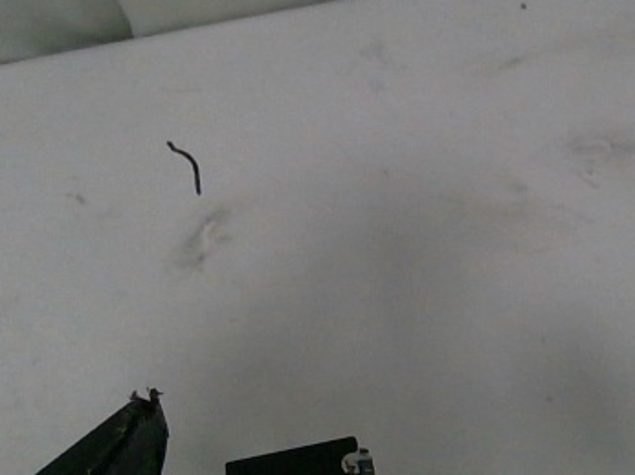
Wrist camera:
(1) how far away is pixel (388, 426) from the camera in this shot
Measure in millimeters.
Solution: 253 mm
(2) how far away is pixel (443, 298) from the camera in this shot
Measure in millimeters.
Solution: 278 mm
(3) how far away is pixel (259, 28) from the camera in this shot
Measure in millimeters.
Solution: 369 mm
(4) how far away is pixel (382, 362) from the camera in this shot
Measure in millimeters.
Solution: 267 mm
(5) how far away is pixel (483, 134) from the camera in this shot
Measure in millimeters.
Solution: 319 mm
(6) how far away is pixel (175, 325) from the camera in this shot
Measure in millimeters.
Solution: 286 mm
